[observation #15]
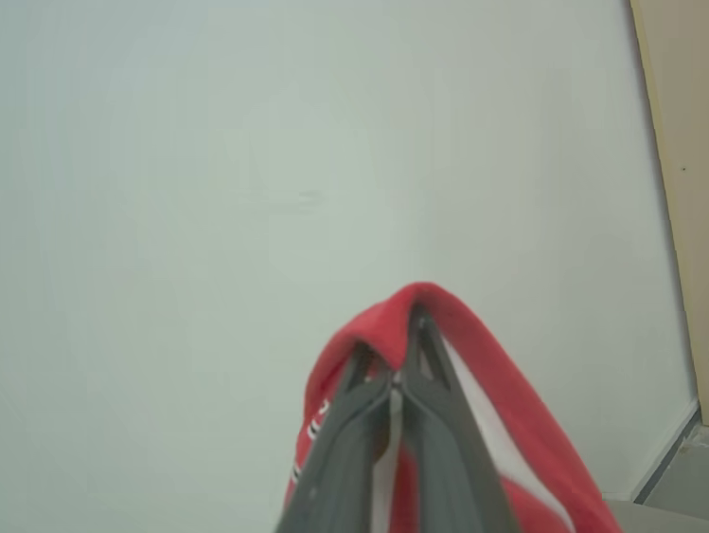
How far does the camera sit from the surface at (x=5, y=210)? 0.401 meters, roughly.
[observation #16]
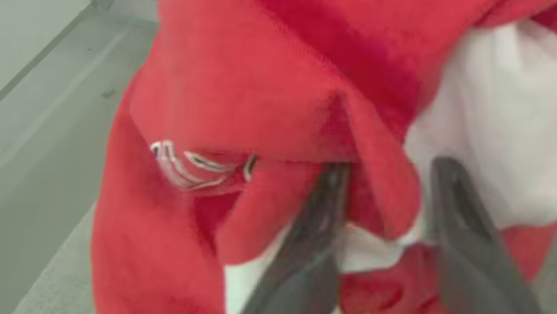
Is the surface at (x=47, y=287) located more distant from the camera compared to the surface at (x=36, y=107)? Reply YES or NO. NO
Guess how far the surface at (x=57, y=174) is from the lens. I'd estimate 0.754 meters.
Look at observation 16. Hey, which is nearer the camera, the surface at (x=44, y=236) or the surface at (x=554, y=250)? Going with the surface at (x=554, y=250).
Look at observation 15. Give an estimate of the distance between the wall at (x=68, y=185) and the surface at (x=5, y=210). Roughly 0.053 meters.
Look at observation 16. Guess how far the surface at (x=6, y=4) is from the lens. I'd say 0.688 meters.
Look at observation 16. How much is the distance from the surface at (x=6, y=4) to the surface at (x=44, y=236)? Straight line: 0.301 meters.
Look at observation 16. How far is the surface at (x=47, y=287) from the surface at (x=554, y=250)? Straight line: 0.161 meters.
